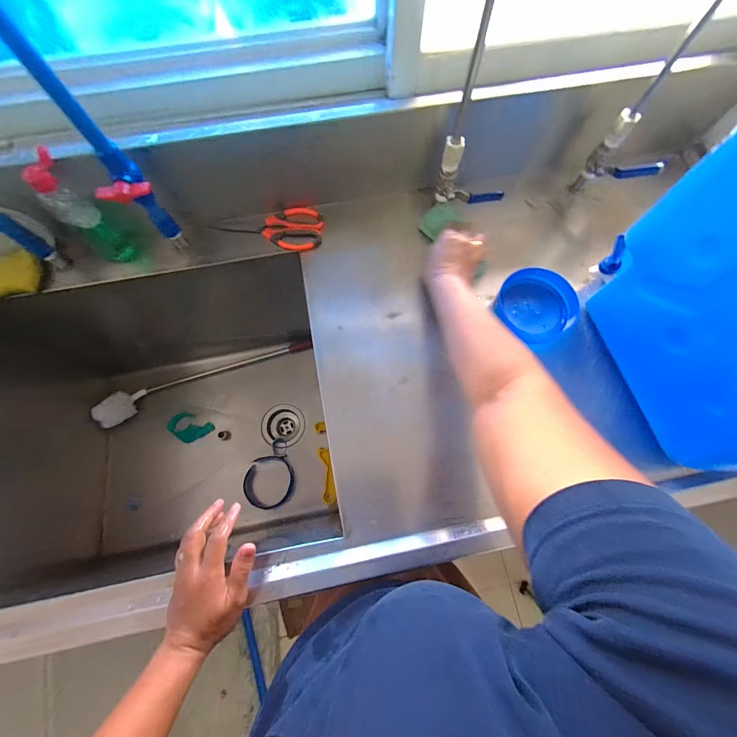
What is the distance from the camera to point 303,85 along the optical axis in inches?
22.84

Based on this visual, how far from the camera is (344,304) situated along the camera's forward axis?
52.2 cm

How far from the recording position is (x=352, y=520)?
43.3cm

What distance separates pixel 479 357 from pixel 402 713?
285 millimetres

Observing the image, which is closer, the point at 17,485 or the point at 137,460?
the point at 17,485

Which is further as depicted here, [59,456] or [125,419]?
[125,419]

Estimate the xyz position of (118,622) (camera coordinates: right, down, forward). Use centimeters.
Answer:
(-34.0, 34.4, 43.6)

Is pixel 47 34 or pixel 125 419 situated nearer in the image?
pixel 47 34

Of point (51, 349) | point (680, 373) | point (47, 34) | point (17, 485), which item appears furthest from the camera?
point (51, 349)

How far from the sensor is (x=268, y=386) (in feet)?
3.787

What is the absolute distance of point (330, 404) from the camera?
0.475 m

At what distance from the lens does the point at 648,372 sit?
43.0 centimetres

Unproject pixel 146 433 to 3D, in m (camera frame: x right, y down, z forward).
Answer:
(-0.615, 0.179, 0.890)

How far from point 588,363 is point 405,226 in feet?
1.309

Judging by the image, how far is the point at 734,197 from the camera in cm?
29.4

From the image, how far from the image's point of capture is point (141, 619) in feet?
1.494

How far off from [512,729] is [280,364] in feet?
3.614

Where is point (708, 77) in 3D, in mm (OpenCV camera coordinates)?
(567, -484, 535)

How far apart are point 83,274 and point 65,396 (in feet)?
1.079

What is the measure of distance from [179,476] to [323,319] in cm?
75.9

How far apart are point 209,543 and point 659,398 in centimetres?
59.4

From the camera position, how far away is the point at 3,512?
58.4 cm

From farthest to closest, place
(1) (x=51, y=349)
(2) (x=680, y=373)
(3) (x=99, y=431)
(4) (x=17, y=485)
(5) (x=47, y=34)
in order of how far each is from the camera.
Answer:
(3) (x=99, y=431) → (1) (x=51, y=349) → (4) (x=17, y=485) → (5) (x=47, y=34) → (2) (x=680, y=373)
